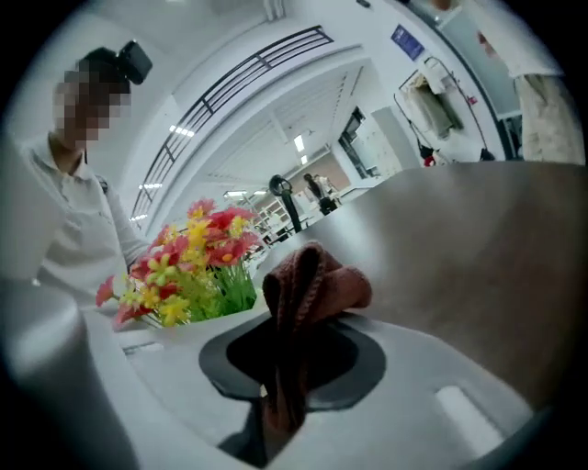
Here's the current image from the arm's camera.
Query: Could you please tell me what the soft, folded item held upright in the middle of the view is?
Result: It is a piece of cloth, bunched and folded over.
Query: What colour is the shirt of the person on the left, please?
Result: White or light grey.
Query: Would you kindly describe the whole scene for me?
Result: This is a fisheye view of a bright indoor space with white walls, ceiling lights and a dark railing higher up. A folded cloth is in the foreground, with red and yellow flowers beside it and a person wearing a head-mounted device on the left. Further back there are other people, and some clothing hangs on a rack to the right.
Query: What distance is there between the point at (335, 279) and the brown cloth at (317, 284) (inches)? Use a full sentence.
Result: The distance separating the point at (335, 279) and the brown cloth at (317, 284) is roughly 0.4 inches.
